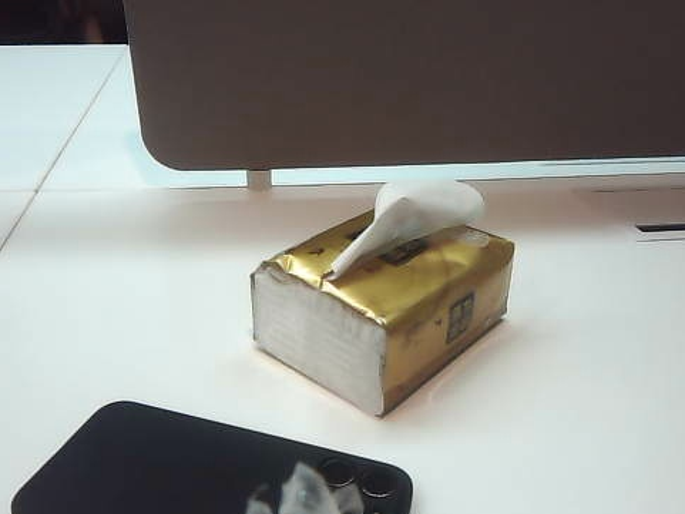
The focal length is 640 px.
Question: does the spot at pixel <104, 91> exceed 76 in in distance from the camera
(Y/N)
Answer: N

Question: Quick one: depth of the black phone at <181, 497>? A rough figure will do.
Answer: Maybe 27 cm.

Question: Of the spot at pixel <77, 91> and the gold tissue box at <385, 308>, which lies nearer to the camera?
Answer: The gold tissue box at <385, 308> is nearer.

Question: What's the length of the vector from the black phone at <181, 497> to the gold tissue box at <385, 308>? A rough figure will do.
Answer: Around 13 cm, point to point.

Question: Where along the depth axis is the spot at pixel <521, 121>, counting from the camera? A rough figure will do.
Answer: Roughly 62 cm.

